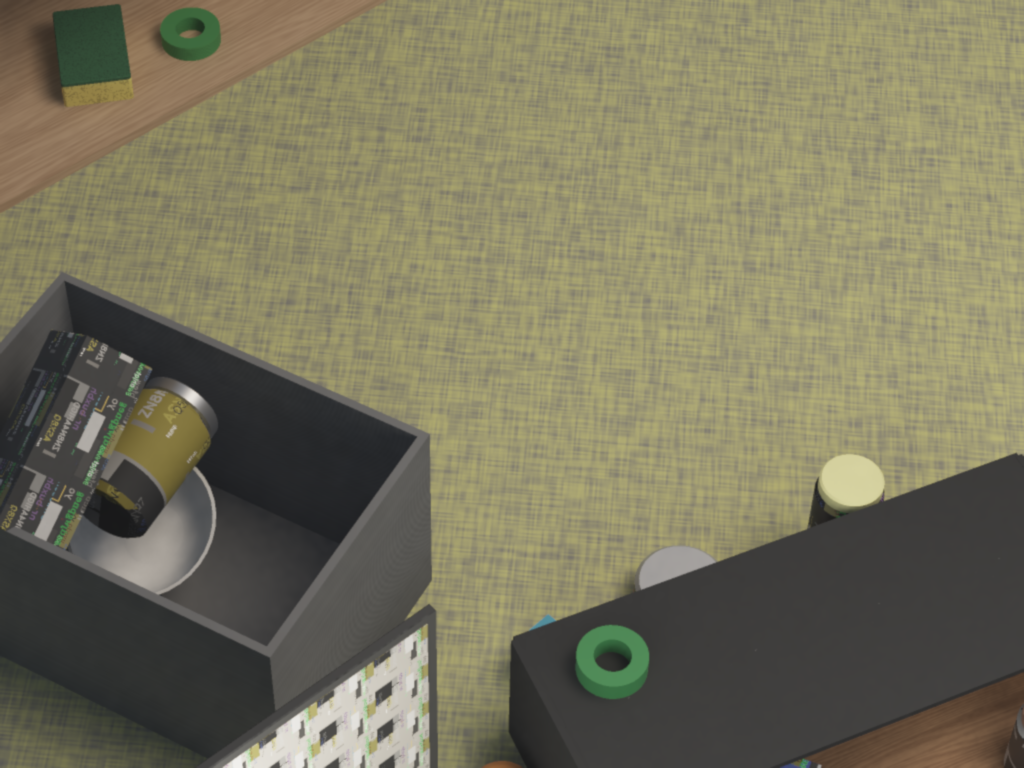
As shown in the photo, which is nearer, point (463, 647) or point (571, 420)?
point (463, 647)

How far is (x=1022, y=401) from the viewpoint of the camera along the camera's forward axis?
2.553 metres

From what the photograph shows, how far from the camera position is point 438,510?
2.459 m

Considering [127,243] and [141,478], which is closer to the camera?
[141,478]

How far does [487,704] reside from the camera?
2.325 metres

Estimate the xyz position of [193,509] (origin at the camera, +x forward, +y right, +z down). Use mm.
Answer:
(2366, -289, 114)

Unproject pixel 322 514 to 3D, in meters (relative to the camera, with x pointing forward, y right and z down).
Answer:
(2.407, -0.175, 0.120)

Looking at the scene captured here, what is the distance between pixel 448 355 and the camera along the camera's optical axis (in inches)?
101.51

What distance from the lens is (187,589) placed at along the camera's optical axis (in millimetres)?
2394

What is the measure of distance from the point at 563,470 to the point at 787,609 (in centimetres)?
34.6

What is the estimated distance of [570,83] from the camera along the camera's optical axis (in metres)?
2.821

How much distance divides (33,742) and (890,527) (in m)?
0.774

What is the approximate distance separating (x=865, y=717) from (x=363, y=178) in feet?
2.878

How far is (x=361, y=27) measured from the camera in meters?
2.871

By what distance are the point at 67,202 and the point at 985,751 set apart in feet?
3.584

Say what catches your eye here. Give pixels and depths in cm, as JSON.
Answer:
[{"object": "box", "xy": [64, 433], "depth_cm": 218.4}, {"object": "jar", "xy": [151, 457], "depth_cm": 225.8}]

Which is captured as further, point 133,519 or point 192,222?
point 192,222

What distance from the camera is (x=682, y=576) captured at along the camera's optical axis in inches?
88.16
